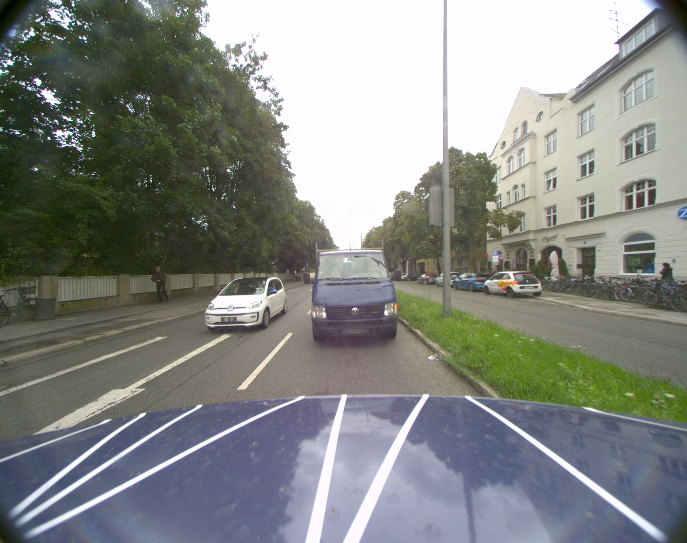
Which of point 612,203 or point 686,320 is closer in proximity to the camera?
point 686,320

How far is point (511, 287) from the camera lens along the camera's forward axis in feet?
45.9

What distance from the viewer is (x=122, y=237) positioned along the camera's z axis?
427 inches

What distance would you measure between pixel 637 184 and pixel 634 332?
17.1 metres

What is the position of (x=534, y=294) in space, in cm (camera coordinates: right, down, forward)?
(1070, 113, 1360)

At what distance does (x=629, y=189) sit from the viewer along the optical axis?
17040mm

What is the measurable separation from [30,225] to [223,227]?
670 centimetres

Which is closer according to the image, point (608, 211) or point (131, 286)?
point (131, 286)

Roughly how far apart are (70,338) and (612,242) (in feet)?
97.3

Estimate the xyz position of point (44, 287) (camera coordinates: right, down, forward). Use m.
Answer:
(-10.36, 0.47, 8.33)

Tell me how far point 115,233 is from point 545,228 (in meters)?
32.6

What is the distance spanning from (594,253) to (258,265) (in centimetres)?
3353

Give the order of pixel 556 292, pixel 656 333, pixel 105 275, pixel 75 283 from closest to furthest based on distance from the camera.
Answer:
pixel 656 333, pixel 75 283, pixel 105 275, pixel 556 292

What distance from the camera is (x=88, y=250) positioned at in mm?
9754

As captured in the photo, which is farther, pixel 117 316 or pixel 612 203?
pixel 612 203

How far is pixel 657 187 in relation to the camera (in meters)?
15.1

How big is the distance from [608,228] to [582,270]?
4.02 m

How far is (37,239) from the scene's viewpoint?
26.3 ft

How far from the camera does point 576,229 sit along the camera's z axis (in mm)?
20425

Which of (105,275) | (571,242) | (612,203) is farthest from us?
(571,242)

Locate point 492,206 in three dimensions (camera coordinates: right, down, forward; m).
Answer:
(19.60, -8.96, 32.01)

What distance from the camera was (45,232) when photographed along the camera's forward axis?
809 cm

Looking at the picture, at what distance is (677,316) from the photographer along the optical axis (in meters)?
8.21
